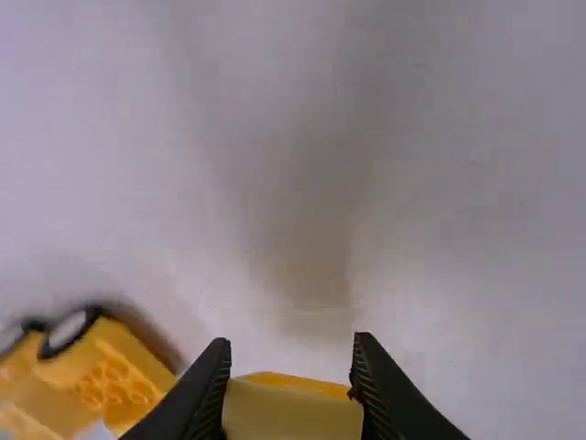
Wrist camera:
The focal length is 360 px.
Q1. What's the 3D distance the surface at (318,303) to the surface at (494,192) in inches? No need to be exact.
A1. 3

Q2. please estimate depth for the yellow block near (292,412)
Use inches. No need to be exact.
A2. 3

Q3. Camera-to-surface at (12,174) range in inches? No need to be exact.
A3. 5

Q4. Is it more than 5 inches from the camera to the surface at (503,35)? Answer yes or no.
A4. No

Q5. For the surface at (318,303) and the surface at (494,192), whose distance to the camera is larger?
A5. surface at (318,303)

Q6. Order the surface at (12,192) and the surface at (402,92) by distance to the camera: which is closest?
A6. surface at (402,92)

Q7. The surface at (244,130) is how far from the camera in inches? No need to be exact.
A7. 4

